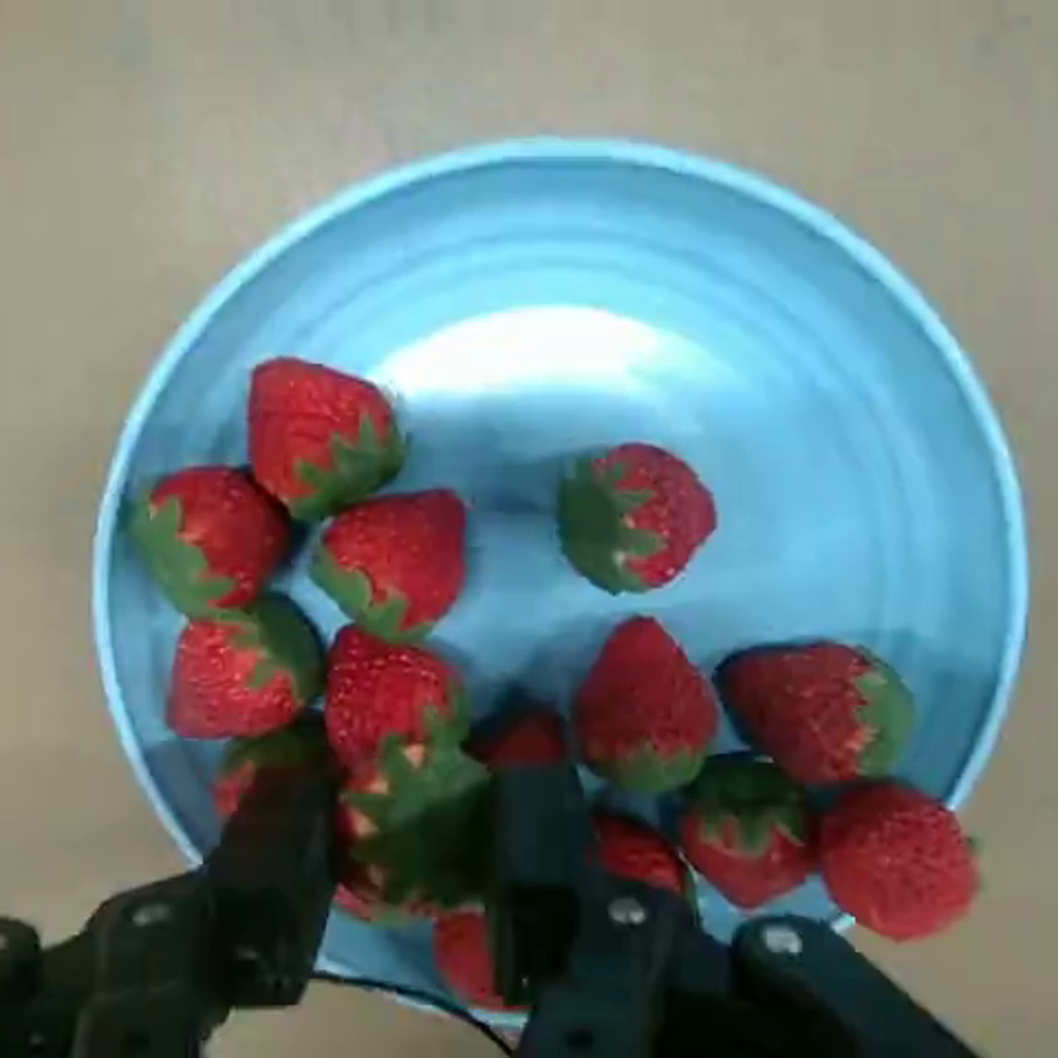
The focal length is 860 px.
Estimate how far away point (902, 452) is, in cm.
18.4
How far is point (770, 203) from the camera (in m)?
0.159
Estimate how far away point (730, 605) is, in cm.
20.3
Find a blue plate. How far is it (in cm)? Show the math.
Pixel: (552, 298)
Opposite edges: (528, 141), (568, 700)
Span in pixels = √((568 - 528)² + (700 - 141)²) = 560 px
Actual span ≈ 12.4 cm
Distance from the camera = focal length × actual span / span in pixels = 860 × 12.4 / 560 = 19.0 cm
